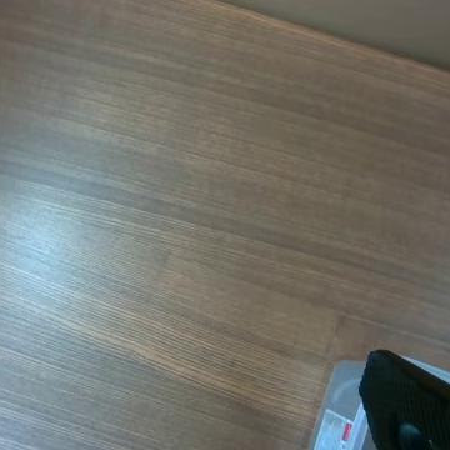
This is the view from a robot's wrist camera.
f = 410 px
(1) Left or right: which way must the jaws travel to line up with the white label at (336,425)? Tell me briefly.
Solution: Going by the photo, right.
(2) how far ahead along the gripper direction is the white label at (336,425)
Tell me briefly.
Solution: Approx. 16.3 cm.
